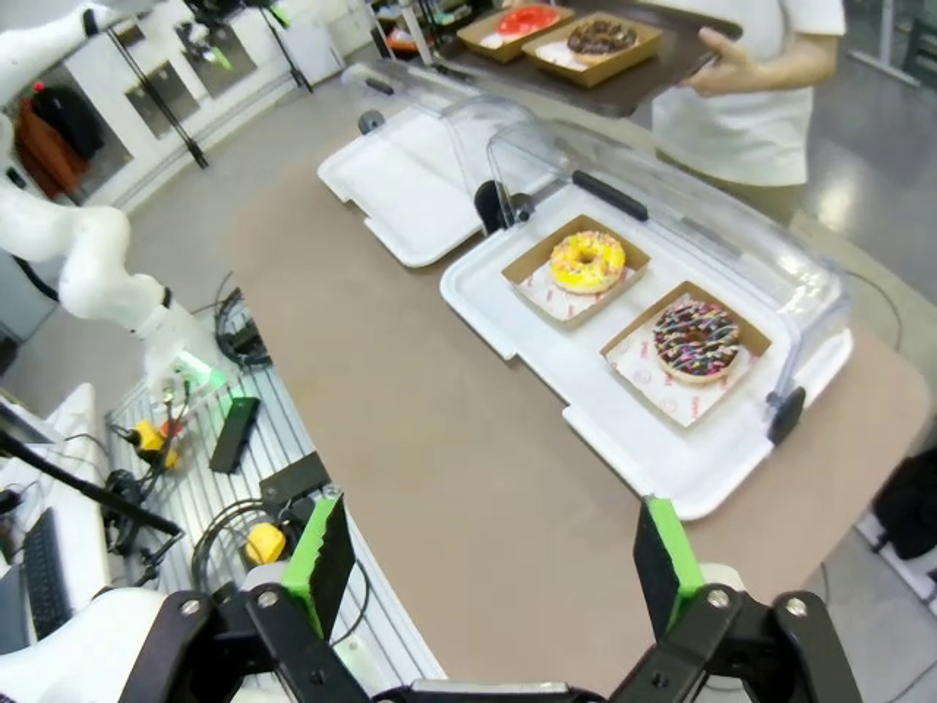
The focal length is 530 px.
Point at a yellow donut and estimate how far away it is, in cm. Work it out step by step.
Pixel: (587, 262)
Edge pixels: (551, 262), (624, 262)
Size in pixels = 624 - 551 = 73 px
Real size ≈ 9.1 cm
Distance = focal length * real size / size in pixels = 530 * 9.1 / 73 = 66.1 cm
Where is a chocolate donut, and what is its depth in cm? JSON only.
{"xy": [694, 333], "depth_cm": 52.3}
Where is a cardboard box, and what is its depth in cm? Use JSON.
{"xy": [646, 50], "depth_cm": 53.6}
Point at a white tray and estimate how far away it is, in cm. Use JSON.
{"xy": [694, 465], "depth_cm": 47.8}
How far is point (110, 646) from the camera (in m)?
0.283
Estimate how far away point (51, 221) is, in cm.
63.2
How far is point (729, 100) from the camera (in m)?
0.694
